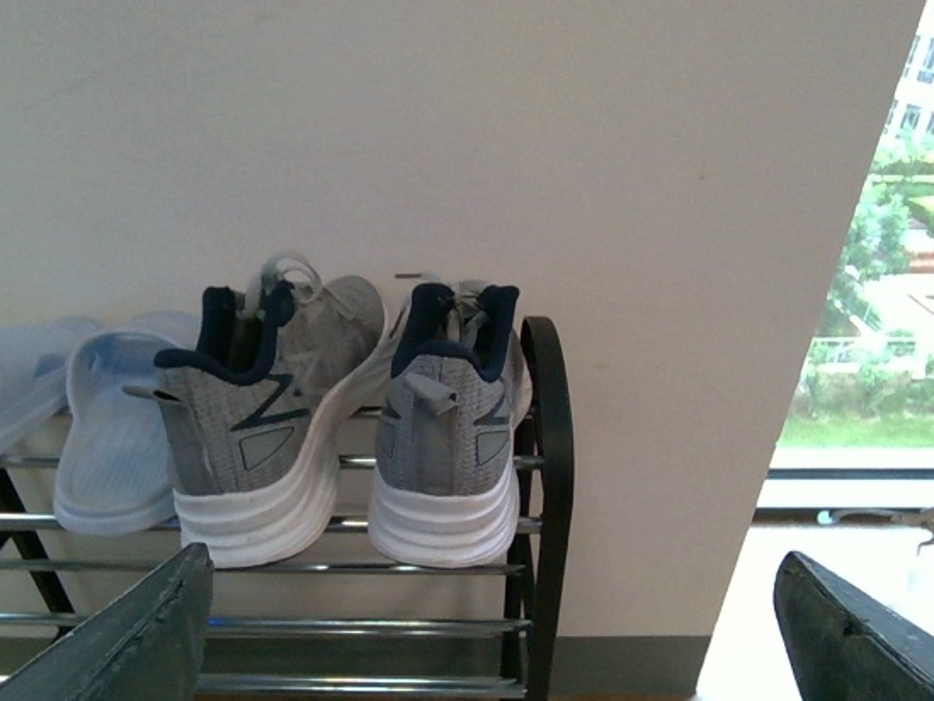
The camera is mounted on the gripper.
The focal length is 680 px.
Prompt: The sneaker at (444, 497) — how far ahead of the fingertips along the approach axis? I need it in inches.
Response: The sneaker at (444, 497): 8.0 inches.

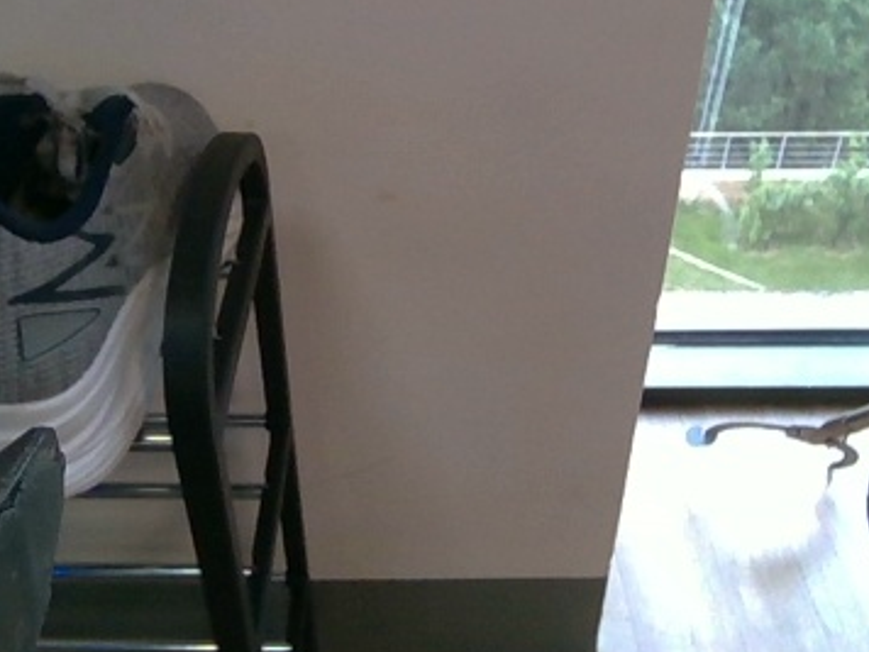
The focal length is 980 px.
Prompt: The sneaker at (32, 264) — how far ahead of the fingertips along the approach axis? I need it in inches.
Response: The sneaker at (32, 264): 7.2 inches.

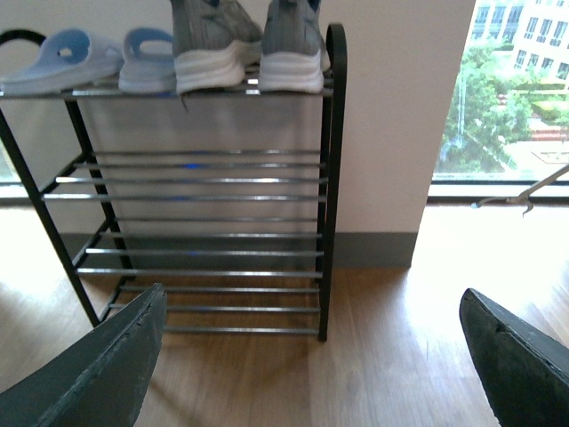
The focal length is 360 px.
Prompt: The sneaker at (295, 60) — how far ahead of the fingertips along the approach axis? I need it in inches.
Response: The sneaker at (295, 60): 14.6 inches.

